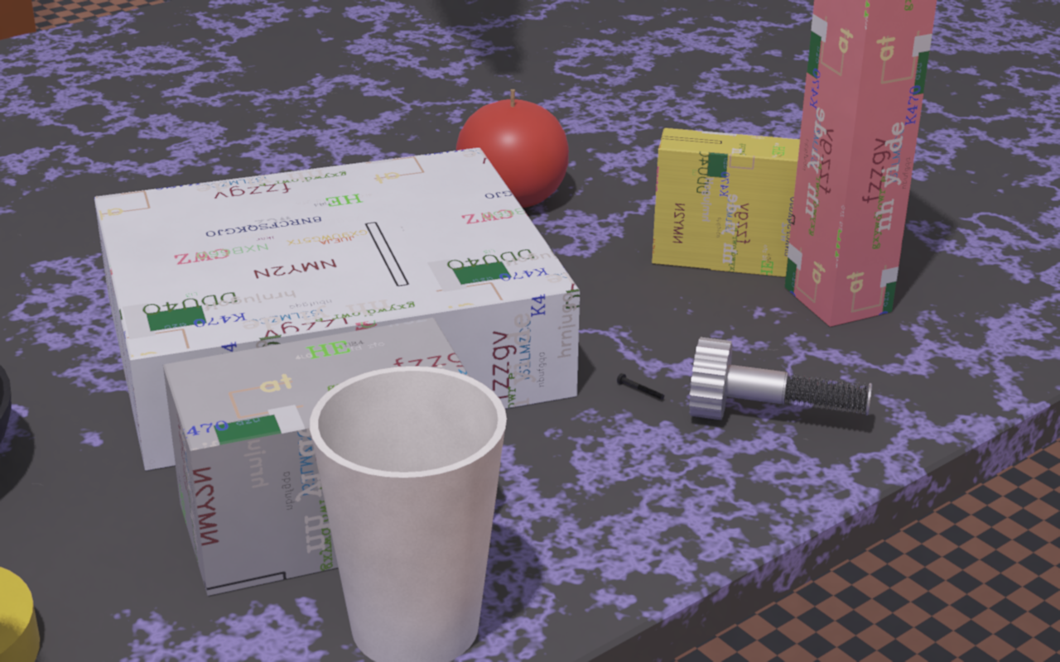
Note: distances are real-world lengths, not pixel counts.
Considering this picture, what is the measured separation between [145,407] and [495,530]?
0.551 feet

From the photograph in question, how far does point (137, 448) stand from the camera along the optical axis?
77.5cm

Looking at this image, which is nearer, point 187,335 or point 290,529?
point 290,529

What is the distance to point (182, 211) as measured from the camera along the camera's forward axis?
84.9cm

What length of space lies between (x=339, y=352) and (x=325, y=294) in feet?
0.252

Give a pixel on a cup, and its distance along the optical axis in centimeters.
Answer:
(413, 518), 60.0 centimeters

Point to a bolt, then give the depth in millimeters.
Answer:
(760,385), 785 millimeters

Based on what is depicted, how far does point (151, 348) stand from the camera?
0.735 meters

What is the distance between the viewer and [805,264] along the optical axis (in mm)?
886

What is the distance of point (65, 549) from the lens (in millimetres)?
711

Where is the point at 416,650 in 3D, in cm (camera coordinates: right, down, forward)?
(-4.4, 12.5, 64.3)

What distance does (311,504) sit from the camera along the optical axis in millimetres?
680

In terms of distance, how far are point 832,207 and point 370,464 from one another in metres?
0.314

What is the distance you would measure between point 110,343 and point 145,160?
8.75 inches

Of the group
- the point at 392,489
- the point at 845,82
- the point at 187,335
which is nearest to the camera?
the point at 392,489

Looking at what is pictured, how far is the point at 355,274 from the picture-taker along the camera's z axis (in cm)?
79.5

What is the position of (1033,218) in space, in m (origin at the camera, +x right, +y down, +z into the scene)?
(0.301, -0.068, 0.988)

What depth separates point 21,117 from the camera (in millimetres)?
1098

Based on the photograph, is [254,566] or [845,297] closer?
[254,566]
